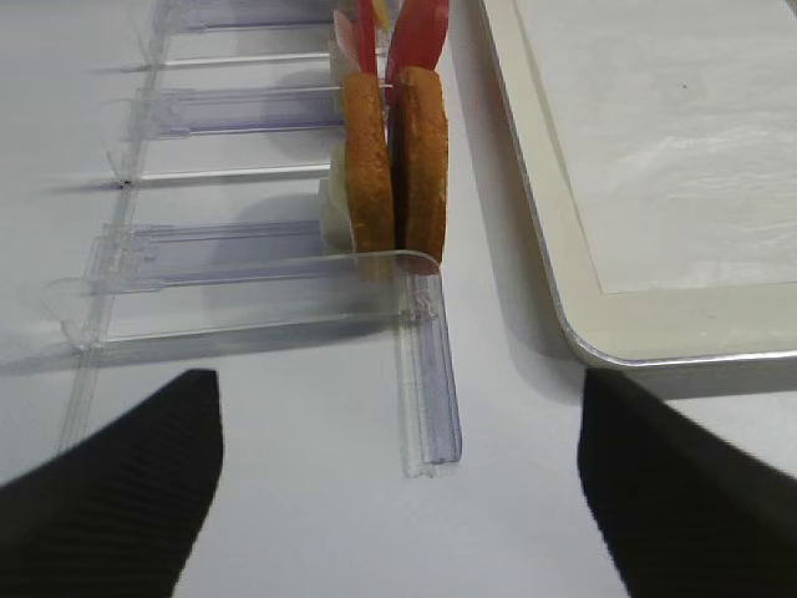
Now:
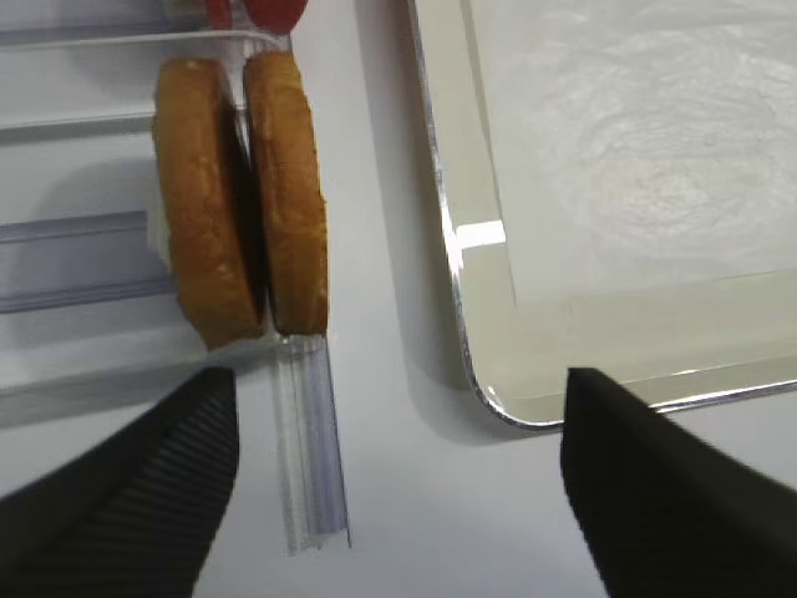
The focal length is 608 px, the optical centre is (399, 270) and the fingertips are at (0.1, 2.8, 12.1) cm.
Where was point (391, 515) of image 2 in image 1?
[498, 454]
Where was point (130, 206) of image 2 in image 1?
[302, 218]
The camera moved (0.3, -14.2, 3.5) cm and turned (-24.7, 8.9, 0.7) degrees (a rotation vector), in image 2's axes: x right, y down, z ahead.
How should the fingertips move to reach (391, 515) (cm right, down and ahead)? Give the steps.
Same point in image 1: (498, 454)
Lens distortion: small
Without the rotation = (498, 454) rotated by (24.7, -8.9, -0.7) degrees = (400, 184)
Shift in y = 184 - 515 = -331 px
Pixels from centre = 184 - 270 = -86 px
Depth = (focal length * move down - pixels from centre * move ahead) / shift = (608 * (-14.2) - (-86) * 3.5) / (-331) = (-8633.6 - (-301)) / (-331) = -8332.6 / (-331) = 25.2 cm
Right of the camera: about -0.3 cm
Down from the camera: about 10.0 cm
From the fingertips = (right, down, depth) - fingertips = (-0.3, 10.0, 25.2) - (0.1, 2.8, 12.1) = (-0.4, 7.2, 13.1) cm
If I closed now, would that point be between the fingertips? no
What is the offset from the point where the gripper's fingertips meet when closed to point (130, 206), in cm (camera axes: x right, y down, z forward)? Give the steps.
Same point in image 1: (302, 218)
Lens distortion: small
Without the rotation = (302, 218) rotated by (24.7, -8.9, -0.7) degrees = (175, -83)
Shift in y = -83 - 206 = -289 px
Pixels from centre = -83 - 270 = -353 px
Depth = (focal length * move down - pixels from centre * move ahead) / shift = (608 * (-14.2) - (-353) * 3.5) / (-289) = (-8633.6 - (-1235.5)) / (-289) = -7398.1 / (-289) = 25.6 cm
Right of the camera = (x - centre x) * depth / focal length = (130 - 399) * 25.6 / 608 = -11.3 cm
Down from the camera = (y - centre y) * depth / focal length = (206 - 270) * 25.6 / 608 = -2.7 cm
From the fingertips = (right, down, depth) - fingertips = (-11.3, -2.7, 25.6) - (0.1, 2.8, 12.1) = (-11.4, -5.5, 13.5) cm
If I closed now, would that point be between the fingertips? no
